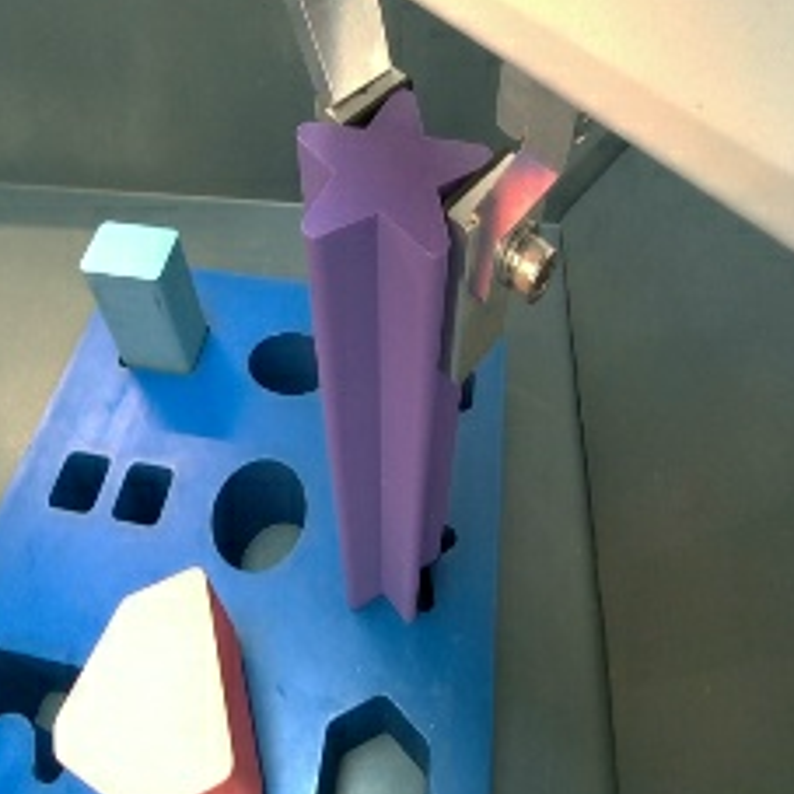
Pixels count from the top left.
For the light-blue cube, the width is 0.041 m.
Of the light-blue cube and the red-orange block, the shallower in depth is the red-orange block.
